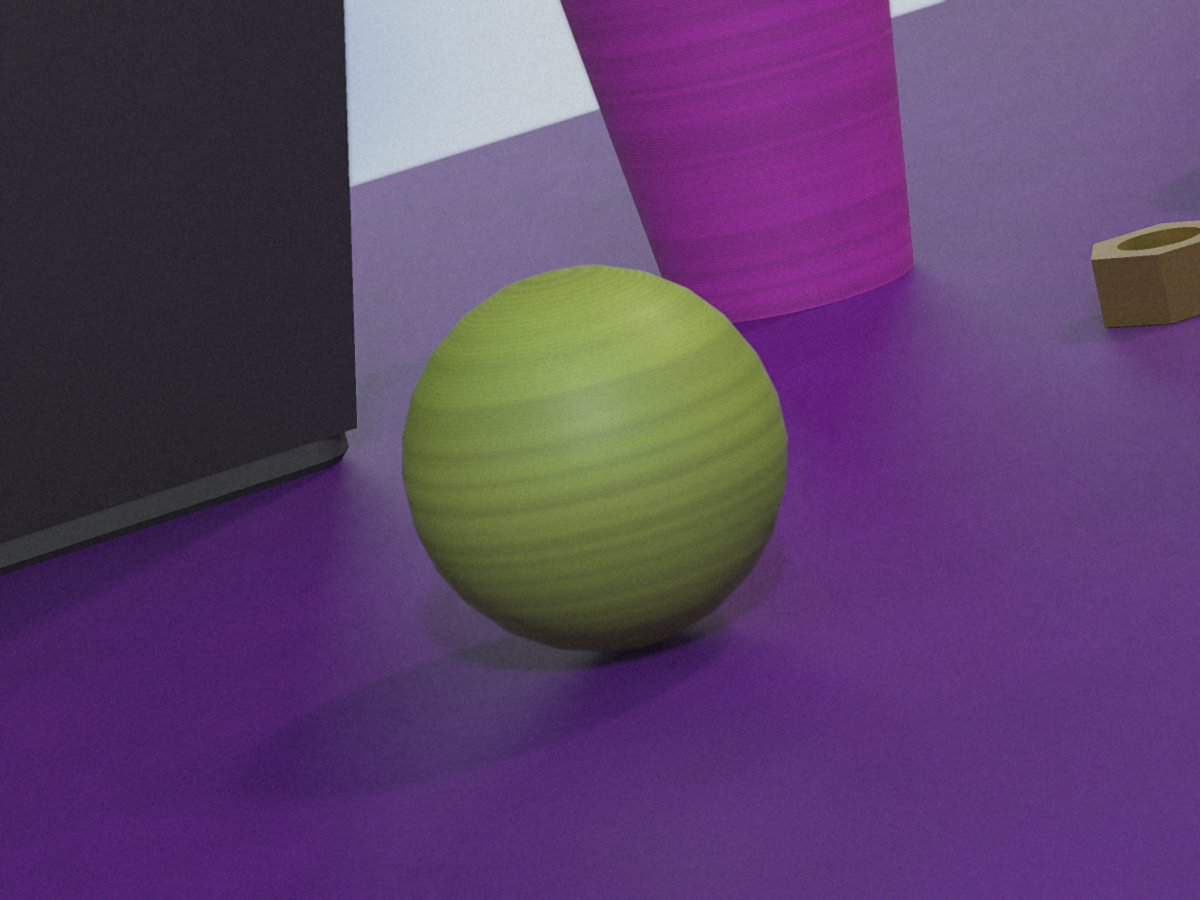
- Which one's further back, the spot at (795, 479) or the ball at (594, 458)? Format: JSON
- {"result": "spot at (795, 479)"}
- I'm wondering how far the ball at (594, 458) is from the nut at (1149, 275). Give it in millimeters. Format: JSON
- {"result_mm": 187}
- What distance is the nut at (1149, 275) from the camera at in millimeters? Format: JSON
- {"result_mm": 597}
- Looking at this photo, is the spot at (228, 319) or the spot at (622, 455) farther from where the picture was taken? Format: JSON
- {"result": "spot at (228, 319)"}
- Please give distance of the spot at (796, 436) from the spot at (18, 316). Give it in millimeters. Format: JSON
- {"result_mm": 144}
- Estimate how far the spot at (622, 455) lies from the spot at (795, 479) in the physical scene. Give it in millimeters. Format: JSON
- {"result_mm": 111}
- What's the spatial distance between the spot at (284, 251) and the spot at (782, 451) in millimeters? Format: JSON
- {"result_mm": 174}
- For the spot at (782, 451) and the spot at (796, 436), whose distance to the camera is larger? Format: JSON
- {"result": "spot at (796, 436)"}
